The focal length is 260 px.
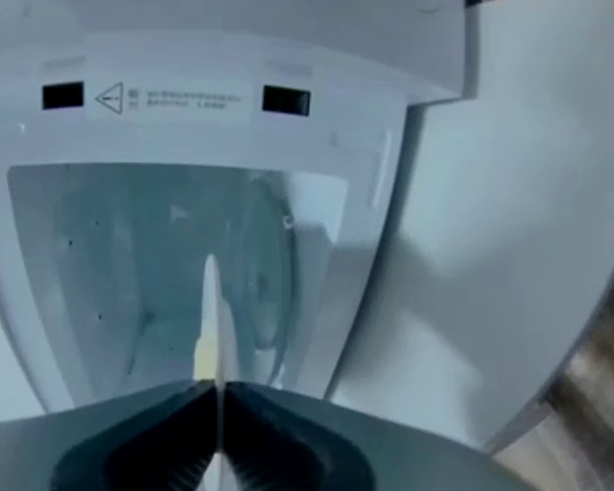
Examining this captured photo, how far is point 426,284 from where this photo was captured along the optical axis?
137 millimetres

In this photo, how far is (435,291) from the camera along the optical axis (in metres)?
0.132

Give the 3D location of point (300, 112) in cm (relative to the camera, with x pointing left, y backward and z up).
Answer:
(0.1, -11.1, 6.0)

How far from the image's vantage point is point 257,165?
0.381ft

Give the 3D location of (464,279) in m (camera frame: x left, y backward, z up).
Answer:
(-0.072, -0.116, -0.015)

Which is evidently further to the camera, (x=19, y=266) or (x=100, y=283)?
(x=100, y=283)

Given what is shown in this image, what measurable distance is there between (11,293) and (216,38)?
0.559ft

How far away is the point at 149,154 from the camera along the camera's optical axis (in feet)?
0.315

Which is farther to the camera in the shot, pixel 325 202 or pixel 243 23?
pixel 325 202

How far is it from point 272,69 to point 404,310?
14.0 centimetres

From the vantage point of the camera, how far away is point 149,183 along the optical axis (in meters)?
0.309

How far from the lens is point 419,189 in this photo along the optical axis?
0.141m

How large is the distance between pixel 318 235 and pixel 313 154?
5.8 centimetres

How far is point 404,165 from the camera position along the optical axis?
15.0 cm

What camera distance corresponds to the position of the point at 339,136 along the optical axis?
0.122 m

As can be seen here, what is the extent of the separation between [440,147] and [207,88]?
0.114m

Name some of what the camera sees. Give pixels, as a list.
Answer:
- plate (207,317)

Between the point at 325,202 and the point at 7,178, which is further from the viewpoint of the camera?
the point at 325,202
